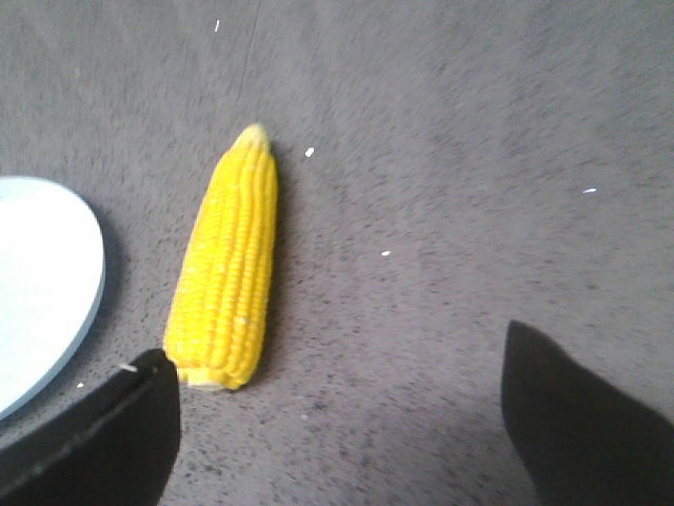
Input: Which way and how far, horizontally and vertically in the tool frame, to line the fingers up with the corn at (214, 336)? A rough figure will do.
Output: Left: 6 centimeters / down: 7 centimeters.
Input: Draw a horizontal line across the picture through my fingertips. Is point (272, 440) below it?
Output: Yes.
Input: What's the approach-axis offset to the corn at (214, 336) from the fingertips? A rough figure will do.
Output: 13 centimeters.
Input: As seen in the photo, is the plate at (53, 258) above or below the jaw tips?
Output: Above.
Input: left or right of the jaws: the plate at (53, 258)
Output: Left.
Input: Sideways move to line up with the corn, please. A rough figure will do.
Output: Left: 6 centimeters.
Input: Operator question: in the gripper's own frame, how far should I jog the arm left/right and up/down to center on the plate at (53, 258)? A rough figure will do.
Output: Left: 19 centimeters / down: 6 centimeters.
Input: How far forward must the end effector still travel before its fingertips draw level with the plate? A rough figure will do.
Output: 22 centimeters.
